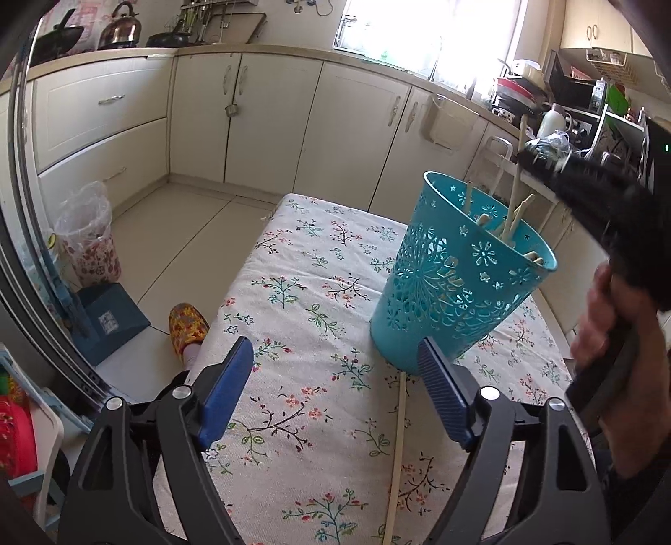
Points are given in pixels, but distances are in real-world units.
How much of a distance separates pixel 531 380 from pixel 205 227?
1.17m

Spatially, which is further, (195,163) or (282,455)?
(195,163)

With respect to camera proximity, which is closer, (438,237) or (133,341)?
(438,237)

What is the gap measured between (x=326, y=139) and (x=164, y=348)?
992 mm

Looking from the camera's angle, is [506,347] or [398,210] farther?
[398,210]

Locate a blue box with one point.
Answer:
[111, 323]

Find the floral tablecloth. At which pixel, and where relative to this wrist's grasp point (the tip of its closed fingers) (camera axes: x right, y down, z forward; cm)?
[302,268], offset (-3.6, -3.9, 17.1)

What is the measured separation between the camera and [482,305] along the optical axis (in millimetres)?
153

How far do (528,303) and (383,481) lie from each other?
0.42 meters

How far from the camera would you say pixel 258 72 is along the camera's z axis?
818 mm

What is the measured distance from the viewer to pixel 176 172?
3.760 ft

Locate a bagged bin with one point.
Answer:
(85, 234)

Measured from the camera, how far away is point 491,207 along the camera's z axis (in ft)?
0.73

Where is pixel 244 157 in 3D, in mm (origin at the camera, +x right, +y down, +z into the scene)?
(-422, -546, 1086)

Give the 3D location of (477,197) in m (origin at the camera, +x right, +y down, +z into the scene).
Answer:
(0.145, -0.076, 0.225)

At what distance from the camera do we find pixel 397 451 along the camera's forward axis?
164 mm

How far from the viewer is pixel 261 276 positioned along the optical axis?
0.890ft

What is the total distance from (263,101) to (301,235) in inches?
36.45

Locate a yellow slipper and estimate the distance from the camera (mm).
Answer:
(188, 327), 555 mm

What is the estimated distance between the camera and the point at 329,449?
0.518ft

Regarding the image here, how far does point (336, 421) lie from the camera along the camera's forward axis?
0.18m

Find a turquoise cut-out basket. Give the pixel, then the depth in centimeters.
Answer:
[456,276], 15.4 centimeters
